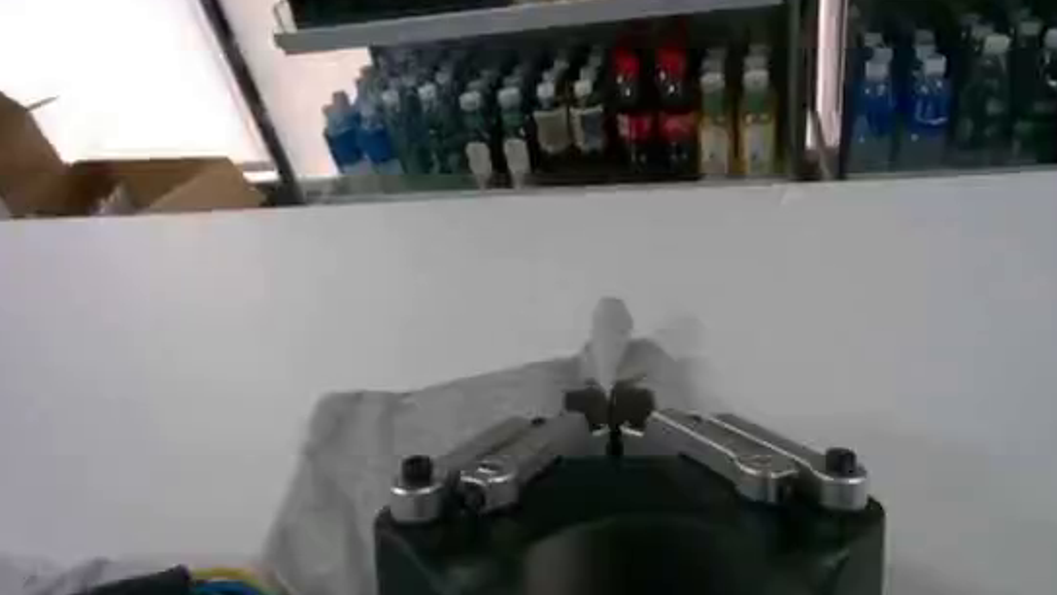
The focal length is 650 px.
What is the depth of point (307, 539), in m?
0.201
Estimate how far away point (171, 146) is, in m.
2.213
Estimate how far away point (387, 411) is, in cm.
24.2
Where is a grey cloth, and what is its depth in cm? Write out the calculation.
Position in the image: (372, 428)
Edges: (264, 558), (631, 324)
Apparent span = √((631 - 264)² + (558 - 324)²) = 435 px
True span ≈ 14.7 cm
Distance from the camera = focal length · true span / apparent span = 650 · 14.7 / 435 = 22.0 cm
